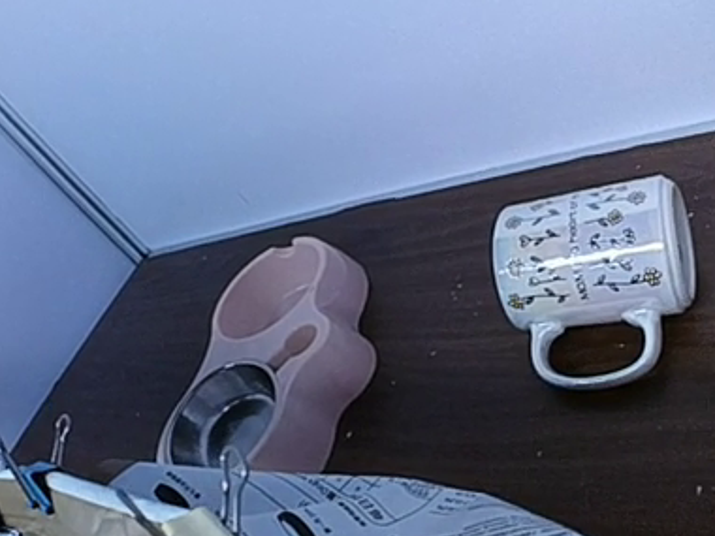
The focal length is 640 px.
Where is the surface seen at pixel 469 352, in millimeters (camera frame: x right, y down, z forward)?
(85, 63, 477)

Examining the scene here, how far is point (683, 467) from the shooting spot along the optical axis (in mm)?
319

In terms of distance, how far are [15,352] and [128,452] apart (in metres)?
0.375

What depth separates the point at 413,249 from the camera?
613 millimetres

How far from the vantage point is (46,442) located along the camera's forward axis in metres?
0.757

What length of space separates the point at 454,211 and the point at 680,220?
278mm

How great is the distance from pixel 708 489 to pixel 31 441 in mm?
814

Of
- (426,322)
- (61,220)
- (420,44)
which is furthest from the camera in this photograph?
(61,220)

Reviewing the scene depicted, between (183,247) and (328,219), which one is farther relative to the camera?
(183,247)

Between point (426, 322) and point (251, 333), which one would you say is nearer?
point (426, 322)

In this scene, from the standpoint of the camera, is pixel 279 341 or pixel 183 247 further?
pixel 183 247

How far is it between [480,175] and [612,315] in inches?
11.67

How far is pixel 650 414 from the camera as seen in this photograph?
1.163 feet

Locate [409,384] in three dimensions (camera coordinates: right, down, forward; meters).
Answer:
(0.041, 0.090, 0.488)

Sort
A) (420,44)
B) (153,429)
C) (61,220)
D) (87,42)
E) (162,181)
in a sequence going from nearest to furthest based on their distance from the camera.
(420,44) < (153,429) < (87,42) < (162,181) < (61,220)

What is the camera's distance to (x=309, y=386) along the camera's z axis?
0.490 m

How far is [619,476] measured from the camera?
1.109 ft

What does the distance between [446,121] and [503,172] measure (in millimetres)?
76

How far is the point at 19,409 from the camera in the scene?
86.4 centimetres

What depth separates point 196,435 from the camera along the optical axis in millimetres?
533

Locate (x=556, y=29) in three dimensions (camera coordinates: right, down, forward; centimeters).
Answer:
(17.6, -20.4, 51.1)

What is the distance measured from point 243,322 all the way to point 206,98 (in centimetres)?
28.5

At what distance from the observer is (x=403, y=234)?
0.640 m
